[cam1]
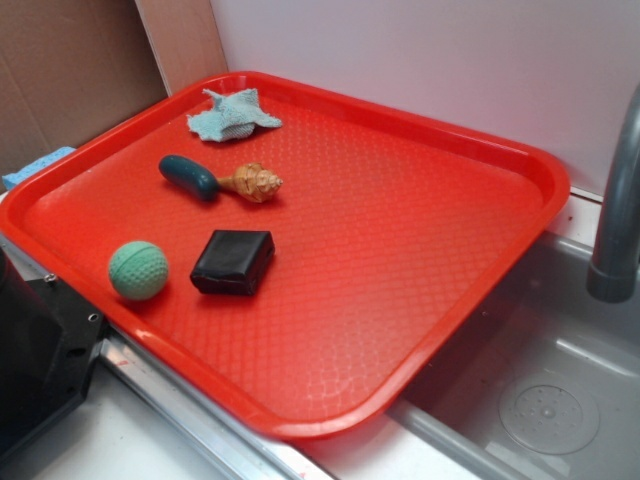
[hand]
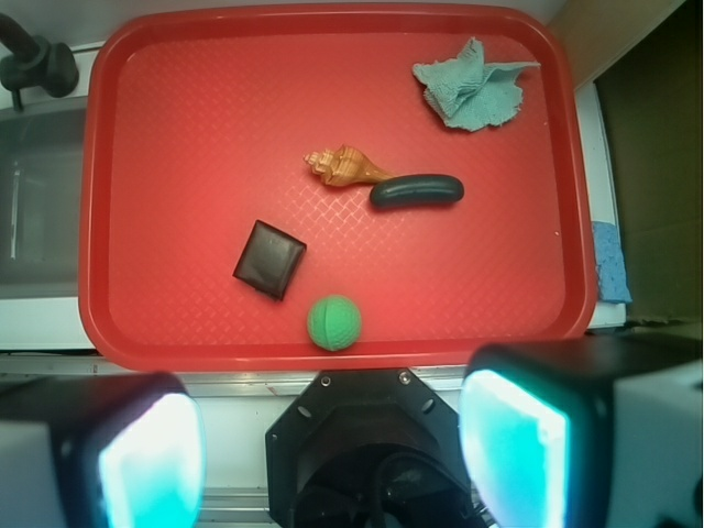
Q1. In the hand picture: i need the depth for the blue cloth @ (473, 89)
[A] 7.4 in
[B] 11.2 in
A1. B

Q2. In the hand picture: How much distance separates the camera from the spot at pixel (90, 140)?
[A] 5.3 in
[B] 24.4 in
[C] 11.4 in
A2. C

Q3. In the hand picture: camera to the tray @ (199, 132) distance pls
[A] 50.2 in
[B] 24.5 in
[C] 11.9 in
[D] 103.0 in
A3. C

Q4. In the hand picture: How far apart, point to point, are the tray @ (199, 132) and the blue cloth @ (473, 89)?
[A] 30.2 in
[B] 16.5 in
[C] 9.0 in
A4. C

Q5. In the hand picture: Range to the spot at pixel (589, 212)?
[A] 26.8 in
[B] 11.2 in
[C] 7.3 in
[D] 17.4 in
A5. B

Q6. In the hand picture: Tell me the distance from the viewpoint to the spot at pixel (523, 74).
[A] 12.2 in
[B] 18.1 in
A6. A

